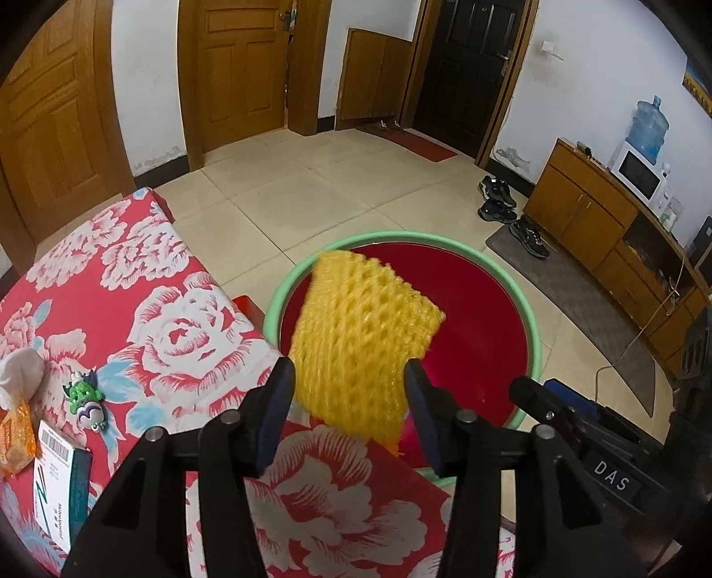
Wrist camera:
(1) How far into the scene is the spot at (204, 228), counting from the camera?
A: 1.04 m B: 0.67 m
Solution: A
(2) What depth does the camera see the spot at (508, 98) at?
A: 0.70 m B: 1.39 m
Solution: B
(3) How far does the spot at (548, 375) lie from the point of view of this shot?
A: 1.43 m B: 0.80 m
Solution: B
(4) The spot at (220, 134) or the spot at (291, 339), farther from camera?
A: the spot at (291, 339) B: the spot at (220, 134)
Solution: B
(5) Say how far the spot at (548, 375) is from the spot at (488, 134).
A: 1.83 m B: 3.41 m C: 6.36 m D: 11.84 m
Solution: A
(6) how far is it the spot at (205, 154) to the spot at (291, 339)
A: 3.94 m B: 1.86 m
Solution: B
(7) How much is the distance from the spot at (220, 134) to the spot at (508, 98)?
A: 3.46 m B: 0.78 m C: 2.11 m D: 1.28 m
Solution: C
(8) Where along the depth axis is the spot at (205, 154), counting from the camera?
A: 0.72 m B: 0.35 m C: 3.09 m D: 1.49 m
Solution: D
